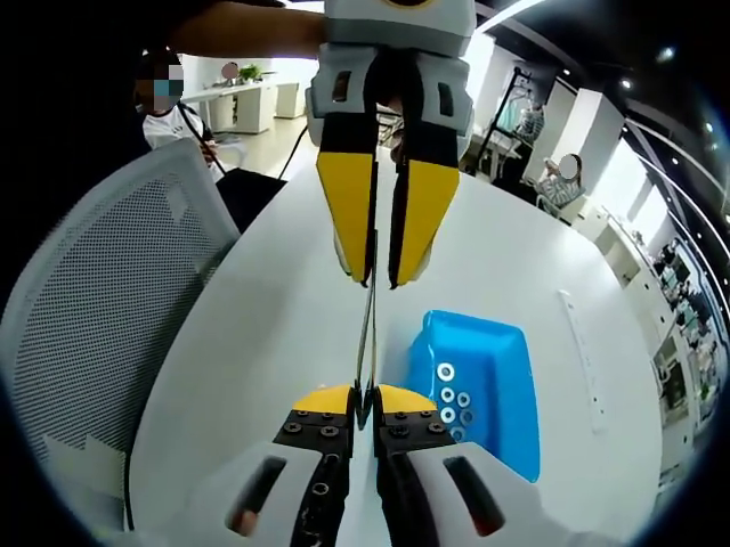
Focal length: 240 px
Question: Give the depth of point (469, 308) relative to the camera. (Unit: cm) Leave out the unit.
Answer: 29.8

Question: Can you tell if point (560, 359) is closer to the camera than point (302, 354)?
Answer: No

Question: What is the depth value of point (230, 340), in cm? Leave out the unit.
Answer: 20.3

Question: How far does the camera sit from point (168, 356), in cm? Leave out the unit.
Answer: 17.0

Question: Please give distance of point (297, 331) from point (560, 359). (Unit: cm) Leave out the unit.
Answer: 37.8

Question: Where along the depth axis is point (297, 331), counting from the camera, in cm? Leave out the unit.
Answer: 22.9

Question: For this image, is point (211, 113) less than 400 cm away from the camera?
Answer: Yes

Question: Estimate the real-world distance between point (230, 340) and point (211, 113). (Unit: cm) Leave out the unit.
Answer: 358.1

